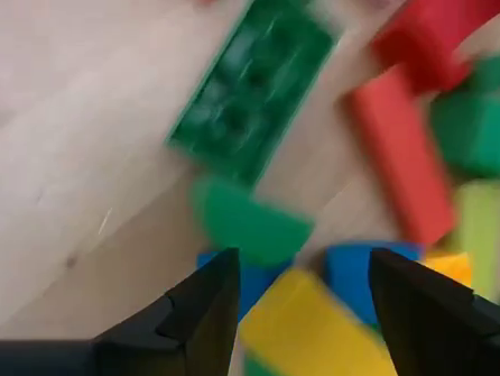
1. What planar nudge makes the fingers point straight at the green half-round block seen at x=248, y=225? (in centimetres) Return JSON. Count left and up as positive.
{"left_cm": 1.6, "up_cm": 0.9}
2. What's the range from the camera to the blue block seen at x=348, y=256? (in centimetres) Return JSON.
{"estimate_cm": 14.1}
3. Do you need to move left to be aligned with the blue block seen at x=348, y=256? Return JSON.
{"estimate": false}
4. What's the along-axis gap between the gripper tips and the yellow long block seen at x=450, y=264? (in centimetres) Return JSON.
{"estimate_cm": 4.4}
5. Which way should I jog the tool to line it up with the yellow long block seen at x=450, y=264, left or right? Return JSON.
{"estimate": "right"}
